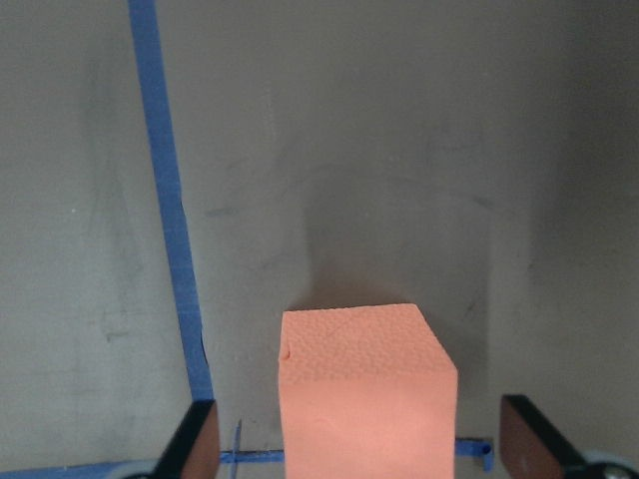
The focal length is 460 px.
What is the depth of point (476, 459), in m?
0.228
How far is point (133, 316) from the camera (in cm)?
20.3
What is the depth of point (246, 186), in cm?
19.2
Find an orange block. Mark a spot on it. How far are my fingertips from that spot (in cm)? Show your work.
Where the fingertips would meet: pixel (356, 407), depth ≈ 16.0 cm
Orange block: pixel (363, 394), depth ≈ 15.0 cm
Forward = object depth - fingertip depth = 15.0 - 16.0 = -1.0 cm
Right of the fingertips ≈ 0.2 cm
Down from the fingertips ≈ -0.8 cm
Straight-line distance = √(forward² + right² + down²) = √((-1.0)² + 0.2² + (-0.8)²) = 1.3 cm
